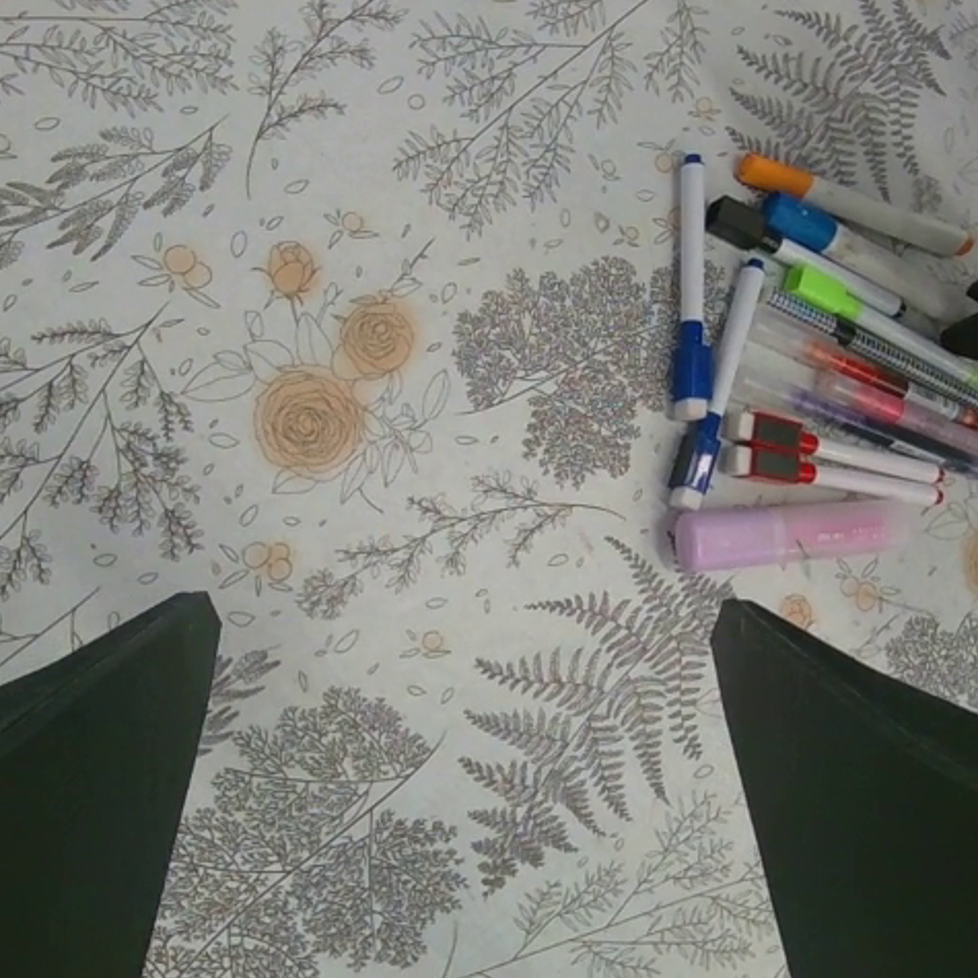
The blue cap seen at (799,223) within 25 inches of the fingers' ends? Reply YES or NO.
YES.
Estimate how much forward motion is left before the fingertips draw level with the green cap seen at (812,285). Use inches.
9.1
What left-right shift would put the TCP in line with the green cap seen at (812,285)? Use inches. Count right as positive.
5.7
